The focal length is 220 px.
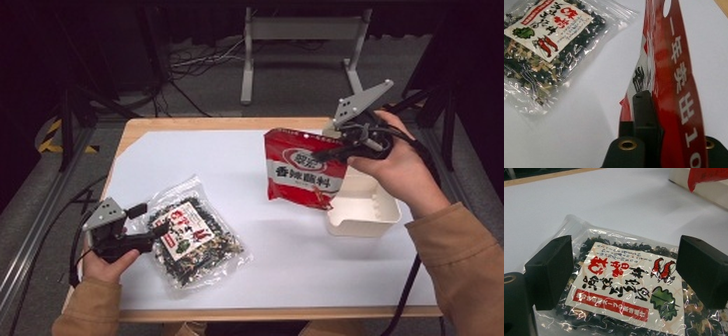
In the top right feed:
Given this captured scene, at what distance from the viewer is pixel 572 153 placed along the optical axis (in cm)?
31.7

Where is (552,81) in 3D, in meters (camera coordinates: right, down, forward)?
(-0.099, -0.004, 0.354)

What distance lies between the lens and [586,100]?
35.4 centimetres

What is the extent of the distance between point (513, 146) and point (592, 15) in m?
0.259

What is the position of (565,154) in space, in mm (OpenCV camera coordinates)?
(-71, 101, 316)

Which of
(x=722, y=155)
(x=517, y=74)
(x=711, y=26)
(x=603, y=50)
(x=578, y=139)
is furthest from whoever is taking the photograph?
(x=711, y=26)

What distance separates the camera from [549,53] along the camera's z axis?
0.368 m

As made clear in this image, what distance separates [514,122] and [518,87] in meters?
0.054

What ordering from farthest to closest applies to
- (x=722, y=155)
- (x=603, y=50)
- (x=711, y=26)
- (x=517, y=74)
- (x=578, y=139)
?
(x=711, y=26)
(x=603, y=50)
(x=517, y=74)
(x=578, y=139)
(x=722, y=155)

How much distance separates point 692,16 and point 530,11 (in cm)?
30.7

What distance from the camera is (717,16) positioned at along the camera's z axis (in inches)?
17.54

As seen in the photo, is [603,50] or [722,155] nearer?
[722,155]

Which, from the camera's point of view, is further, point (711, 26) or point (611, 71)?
point (711, 26)

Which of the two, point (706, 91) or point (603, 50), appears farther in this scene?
point (603, 50)

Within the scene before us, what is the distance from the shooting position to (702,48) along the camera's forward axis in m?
0.408

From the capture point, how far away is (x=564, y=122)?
0.337 meters

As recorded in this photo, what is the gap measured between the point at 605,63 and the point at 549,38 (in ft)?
0.336

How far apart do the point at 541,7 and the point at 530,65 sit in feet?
0.396

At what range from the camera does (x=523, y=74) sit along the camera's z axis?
354mm

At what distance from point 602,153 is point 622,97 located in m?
0.093

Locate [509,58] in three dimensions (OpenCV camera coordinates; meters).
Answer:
(-0.167, -0.040, 0.364)

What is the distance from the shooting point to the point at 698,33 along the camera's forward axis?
0.424 m

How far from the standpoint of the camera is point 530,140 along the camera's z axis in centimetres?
32.4
